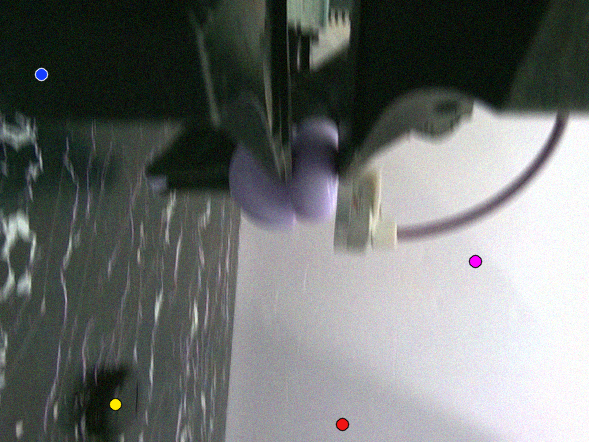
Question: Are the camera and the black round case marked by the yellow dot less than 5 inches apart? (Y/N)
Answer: N.

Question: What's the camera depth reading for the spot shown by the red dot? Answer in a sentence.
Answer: The spot shown by the red dot has a depth from the camera of 27 inches.

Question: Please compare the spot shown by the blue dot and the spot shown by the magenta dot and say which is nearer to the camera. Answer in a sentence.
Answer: When the spot shown by the blue dot and the spot shown by the magenta dot are compared by distance to the camera, the closer is the spot shown by the blue dot.

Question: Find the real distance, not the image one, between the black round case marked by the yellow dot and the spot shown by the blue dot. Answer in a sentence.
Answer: The distance from the black round case marked by the yellow dot to the spot shown by the blue dot is 11 inches.

